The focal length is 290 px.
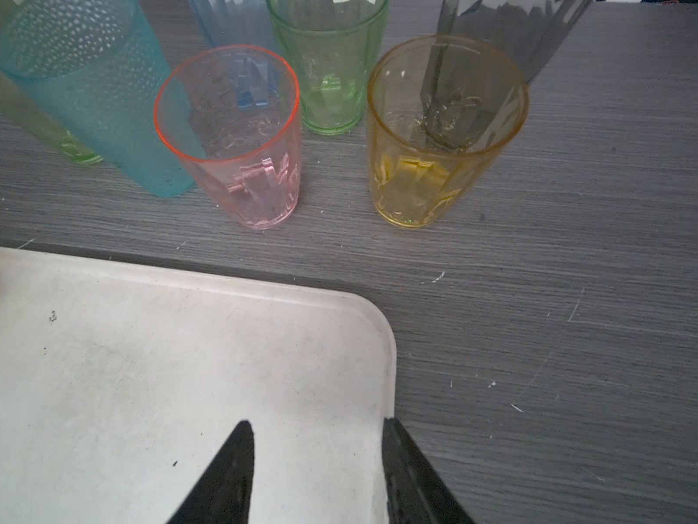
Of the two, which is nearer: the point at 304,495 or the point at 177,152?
the point at 177,152

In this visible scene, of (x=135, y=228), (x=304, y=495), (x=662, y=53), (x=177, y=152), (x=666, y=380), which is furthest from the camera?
(x=662, y=53)

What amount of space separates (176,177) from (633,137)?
1.250ft

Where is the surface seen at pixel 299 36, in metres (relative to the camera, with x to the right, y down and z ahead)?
(-0.032, -0.133, 0.183)

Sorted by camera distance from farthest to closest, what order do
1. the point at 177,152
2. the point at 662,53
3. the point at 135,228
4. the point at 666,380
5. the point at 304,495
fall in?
the point at 662,53 > the point at 135,228 > the point at 666,380 > the point at 304,495 > the point at 177,152

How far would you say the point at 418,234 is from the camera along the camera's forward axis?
9.19 inches

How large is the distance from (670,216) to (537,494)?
21.4 cm

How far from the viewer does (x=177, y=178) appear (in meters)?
0.23

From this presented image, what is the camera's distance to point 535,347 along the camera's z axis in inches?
8.05

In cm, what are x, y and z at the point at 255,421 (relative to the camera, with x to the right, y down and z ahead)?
(-6.1, 9.6, 18.4)

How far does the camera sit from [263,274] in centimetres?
22.1

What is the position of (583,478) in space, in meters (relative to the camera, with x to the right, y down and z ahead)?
(0.134, 0.116, 0.179)

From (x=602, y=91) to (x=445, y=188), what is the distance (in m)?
0.23

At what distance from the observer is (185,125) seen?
0.18 metres

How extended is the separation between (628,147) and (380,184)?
0.22 meters

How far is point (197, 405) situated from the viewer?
7.36 inches

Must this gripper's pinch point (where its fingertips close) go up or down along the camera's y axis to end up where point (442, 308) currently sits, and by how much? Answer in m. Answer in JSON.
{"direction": "up", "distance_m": 0.020}

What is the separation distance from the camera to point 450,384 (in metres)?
0.20

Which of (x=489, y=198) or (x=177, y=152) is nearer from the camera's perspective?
(x=177, y=152)

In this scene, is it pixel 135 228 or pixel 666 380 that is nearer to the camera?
pixel 666 380

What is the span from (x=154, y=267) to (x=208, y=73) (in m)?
0.14

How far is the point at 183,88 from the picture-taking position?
6.79 inches

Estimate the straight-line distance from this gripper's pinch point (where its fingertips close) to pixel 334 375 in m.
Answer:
0.10

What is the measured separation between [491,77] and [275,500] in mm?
261

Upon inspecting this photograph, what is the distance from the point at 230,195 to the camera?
180 millimetres

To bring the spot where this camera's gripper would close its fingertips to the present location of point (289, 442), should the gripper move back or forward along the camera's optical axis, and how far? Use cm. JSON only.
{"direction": "forward", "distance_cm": 8.6}

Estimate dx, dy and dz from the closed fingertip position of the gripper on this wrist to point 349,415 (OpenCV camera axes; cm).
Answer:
(0.7, 4.0, 9.2)
